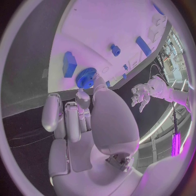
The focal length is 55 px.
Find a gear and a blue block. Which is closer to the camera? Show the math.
Gear: pixel (85, 77), depth ≈ 12.3 cm
Blue block: pixel (69, 64), depth ≈ 5.7 cm
Comparison: 5.7 < 12.3
Closer: blue block
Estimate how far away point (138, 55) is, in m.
0.16
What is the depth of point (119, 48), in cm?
7.2
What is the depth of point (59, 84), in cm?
11.0
